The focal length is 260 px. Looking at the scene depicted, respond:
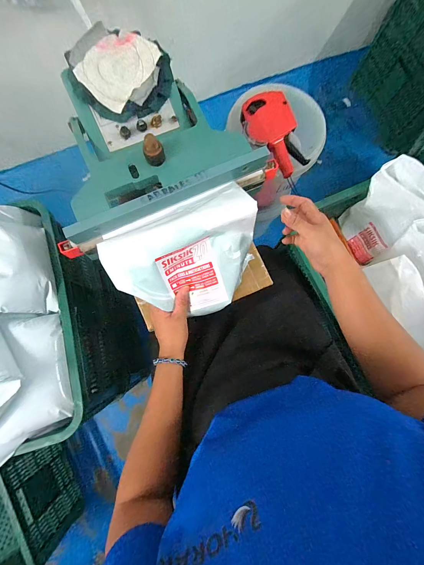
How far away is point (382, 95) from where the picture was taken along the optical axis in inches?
46.58

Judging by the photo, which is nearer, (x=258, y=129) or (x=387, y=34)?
(x=258, y=129)

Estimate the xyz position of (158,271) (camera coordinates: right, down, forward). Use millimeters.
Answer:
(-84, -18, 406)

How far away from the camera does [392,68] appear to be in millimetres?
1110

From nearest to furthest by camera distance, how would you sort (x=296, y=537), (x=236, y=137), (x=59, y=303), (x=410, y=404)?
(x=296, y=537)
(x=410, y=404)
(x=236, y=137)
(x=59, y=303)

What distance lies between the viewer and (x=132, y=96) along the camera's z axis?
16.77 inches

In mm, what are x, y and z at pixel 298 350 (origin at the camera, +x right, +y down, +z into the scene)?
(152, 119, 452)

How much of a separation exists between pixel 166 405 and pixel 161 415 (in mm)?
15

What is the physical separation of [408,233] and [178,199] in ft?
1.616

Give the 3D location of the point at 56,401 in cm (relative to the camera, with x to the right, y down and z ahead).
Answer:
(-29.3, 22.4, 48.5)

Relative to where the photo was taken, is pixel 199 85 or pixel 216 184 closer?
pixel 216 184

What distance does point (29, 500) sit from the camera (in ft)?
2.457

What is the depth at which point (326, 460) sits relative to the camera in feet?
0.767

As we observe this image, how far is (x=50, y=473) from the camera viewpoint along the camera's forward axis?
0.879 meters

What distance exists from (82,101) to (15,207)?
0.301 metres

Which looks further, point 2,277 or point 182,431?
point 2,277

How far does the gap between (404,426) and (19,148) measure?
1487 millimetres

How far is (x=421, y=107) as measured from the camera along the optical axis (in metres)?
1.078

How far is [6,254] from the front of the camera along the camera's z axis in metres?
0.500

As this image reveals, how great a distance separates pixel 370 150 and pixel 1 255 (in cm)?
154.6

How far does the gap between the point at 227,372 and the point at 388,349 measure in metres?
0.240

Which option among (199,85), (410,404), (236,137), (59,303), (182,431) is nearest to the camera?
(410,404)

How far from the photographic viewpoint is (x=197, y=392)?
435 mm
